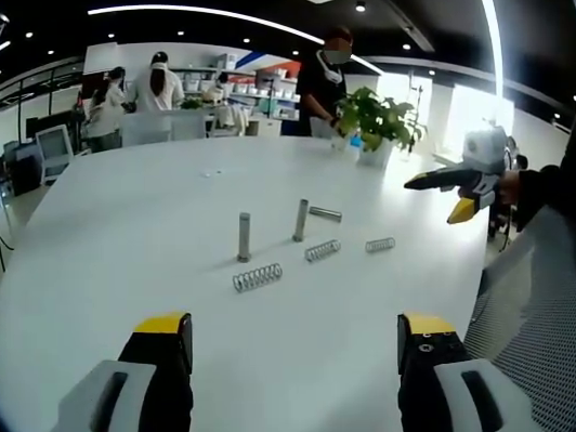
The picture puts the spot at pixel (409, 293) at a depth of 9 inches.
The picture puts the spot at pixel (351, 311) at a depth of 8 inches.
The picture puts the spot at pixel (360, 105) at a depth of 31 inches.
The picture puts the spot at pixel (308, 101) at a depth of 56 inches.
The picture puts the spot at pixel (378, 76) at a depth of 159 inches.
